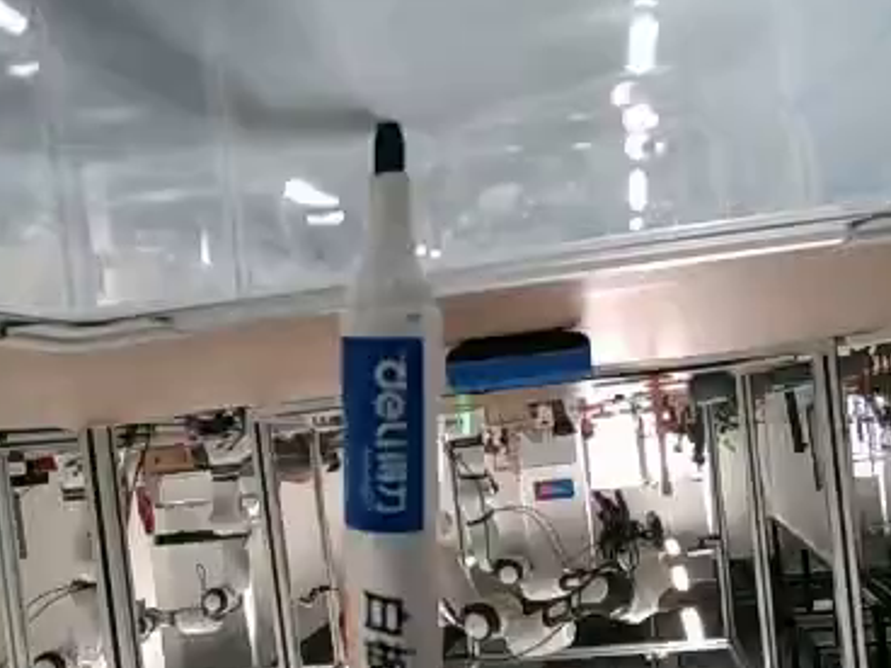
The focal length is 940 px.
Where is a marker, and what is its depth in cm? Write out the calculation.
Position in the image: (388, 582)
Endpoints: (340, 565), (434, 565)
Size in pixels = 434 − 340 = 94 px
Physical size ≈ 1.3 cm
Depth = focal length × physical size ÷ size in pixels = 940 × 1.3 ÷ 94 = 13.0 cm
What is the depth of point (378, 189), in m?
0.13
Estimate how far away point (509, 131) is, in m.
0.16
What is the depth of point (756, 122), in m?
0.17
